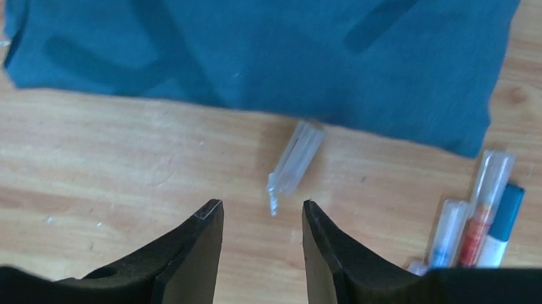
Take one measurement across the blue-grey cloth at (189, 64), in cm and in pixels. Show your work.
Physical size ≈ 18.3 cm
Endpoints: (5, 64), (501, 64)
Size in the image = 501 − 5 = 496 px
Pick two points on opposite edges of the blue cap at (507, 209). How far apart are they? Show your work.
Physical size ≈ 3.1 cm
Endpoints: (497, 238), (517, 185)
Size in the image = √((517 − 497)² + (238 − 185)²) = 57 px
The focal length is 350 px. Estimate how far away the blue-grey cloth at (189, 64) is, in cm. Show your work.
Distance from the camera = focal length × physical size ÷ size in the image = 350 × 18.3 ÷ 496 = 12.9 cm
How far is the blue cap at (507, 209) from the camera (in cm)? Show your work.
Distance from the camera = focal length × physical size ÷ size in the image = 350 × 3.1 ÷ 57 = 19.0 cm
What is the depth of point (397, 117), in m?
0.133
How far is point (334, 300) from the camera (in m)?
0.069
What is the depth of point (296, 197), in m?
0.197
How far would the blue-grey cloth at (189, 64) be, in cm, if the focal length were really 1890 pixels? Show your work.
Distance from the camera = focal length × physical size ÷ size in the image = 1890 × 18.3 ÷ 496 = 69.7 cm
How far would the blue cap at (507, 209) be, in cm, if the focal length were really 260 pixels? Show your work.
Distance from the camera = focal length × physical size ÷ size in the image = 260 × 3.1 ÷ 57 = 14.1 cm
